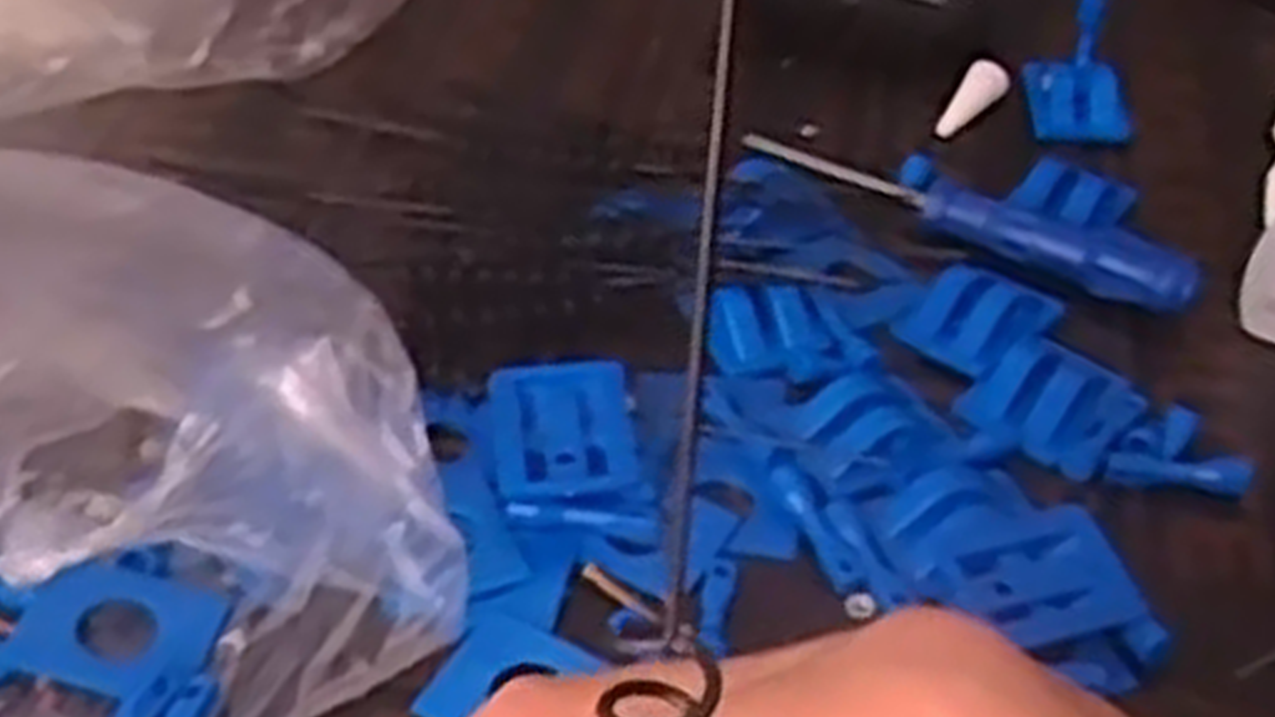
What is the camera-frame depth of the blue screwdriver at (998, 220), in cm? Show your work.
Edges: (746, 136), (1198, 294)
Real span across the line of sight ≈ 14.7 cm
Span in pixels = √((1198 - 746)² + (294 - 136)²) = 479 px
Focal length ≈ 1760 px
Distance from the camera = focal length × real span / span in pixels = 1760 × 14.7 / 479 = 54.0 cm
